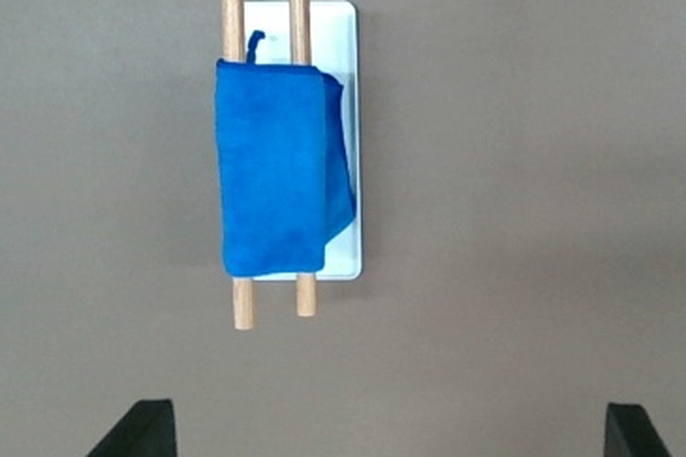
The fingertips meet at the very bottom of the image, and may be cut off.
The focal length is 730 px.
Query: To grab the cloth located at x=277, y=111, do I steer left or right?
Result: Left, I think.
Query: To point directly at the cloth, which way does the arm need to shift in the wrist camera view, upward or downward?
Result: Up, in its own frame.
